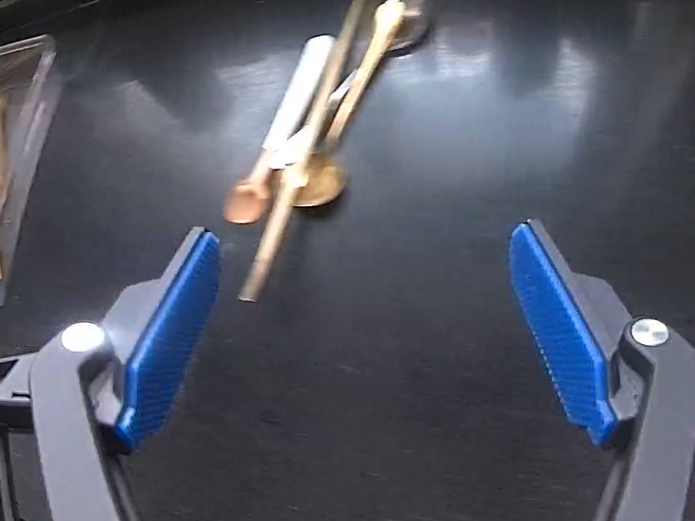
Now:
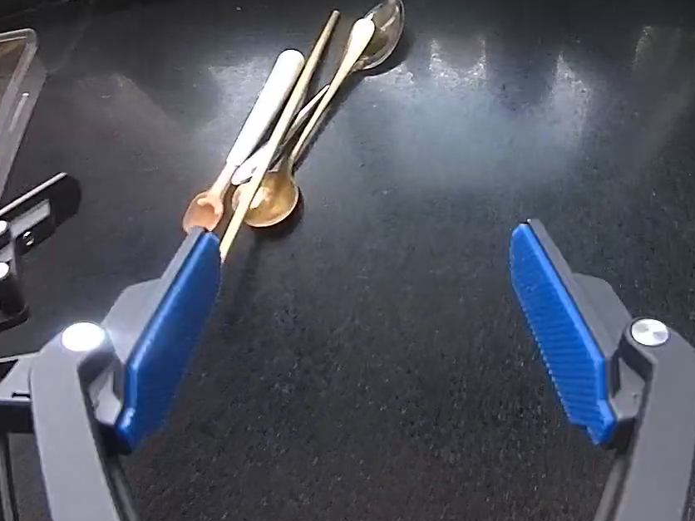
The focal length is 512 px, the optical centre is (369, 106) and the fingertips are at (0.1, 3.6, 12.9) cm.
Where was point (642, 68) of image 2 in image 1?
[648, 34]
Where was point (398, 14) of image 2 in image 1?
out of view
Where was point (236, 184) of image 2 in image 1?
[277, 168]
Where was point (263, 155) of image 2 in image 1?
[304, 138]
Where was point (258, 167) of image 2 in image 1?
[300, 150]
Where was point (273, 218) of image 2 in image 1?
[318, 197]
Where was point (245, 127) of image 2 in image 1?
[280, 113]
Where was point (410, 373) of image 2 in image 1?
[439, 355]
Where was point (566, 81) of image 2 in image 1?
[585, 49]
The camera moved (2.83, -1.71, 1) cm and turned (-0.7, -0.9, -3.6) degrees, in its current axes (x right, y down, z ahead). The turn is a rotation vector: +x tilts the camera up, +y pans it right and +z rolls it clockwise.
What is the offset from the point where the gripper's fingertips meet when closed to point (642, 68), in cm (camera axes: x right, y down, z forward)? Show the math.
Match in image 1: (648, 34)
Lens distortion: too large to triangulate
Depth ≈ 30.5 cm
Right of the camera ≈ 18.1 cm
Down from the camera ≈ -2.5 cm
Offset = (right, down, depth) − fingertips = (18.1, -2.5, 30.5) − (0.1, 3.6, 12.9) = (18.0, -6.1, 17.6) cm
Is that point where the fingertips would close? no
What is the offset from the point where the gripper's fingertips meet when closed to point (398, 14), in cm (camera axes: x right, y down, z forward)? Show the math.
Match in image 1: out of view, so can't triangulate
Depth ≈ 34.5 cm
Right of the camera = (x − centre x) × depth ÷ focal length = (398 − 369) × 34.5 ÷ 512 = 2.0 cm
Down from the camera = (y − centre y) × depth ÷ focal length = (14 − 106) × 34.5 ÷ 512 = -6.2 cm
Offset = (right, down, depth) − fingertips = (2.0, -6.2, 34.5) − (0.1, 3.6, 12.9) = (1.9, -9.8, 21.6) cm
Is that point where the fingertips would close? no
